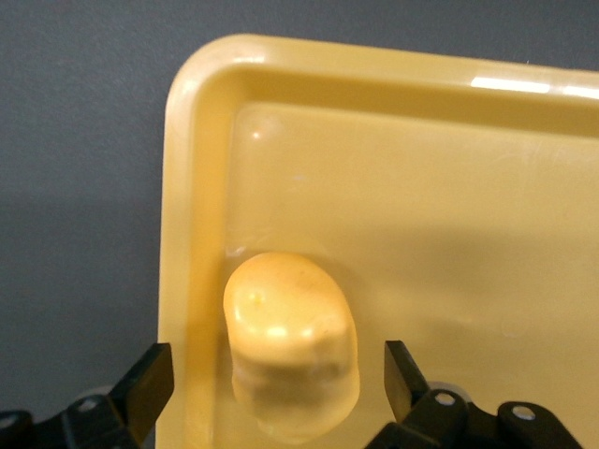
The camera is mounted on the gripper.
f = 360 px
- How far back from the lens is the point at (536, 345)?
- The point at (536, 345) has a depth from the camera of 21.1 cm.
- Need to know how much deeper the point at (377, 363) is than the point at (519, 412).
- The range offset of the point at (377, 363) beyond the point at (519, 412) is 11.6 cm.
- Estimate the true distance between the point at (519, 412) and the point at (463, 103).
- Measured point to point, the point at (519, 412) and the point at (463, 103) are 13.8 cm apart.
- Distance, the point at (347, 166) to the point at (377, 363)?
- The actual distance between the point at (347, 166) and the point at (377, 363) is close to 11.6 cm.
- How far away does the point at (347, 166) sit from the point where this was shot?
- The camera is separated from the point at (347, 166) by 19.4 cm.
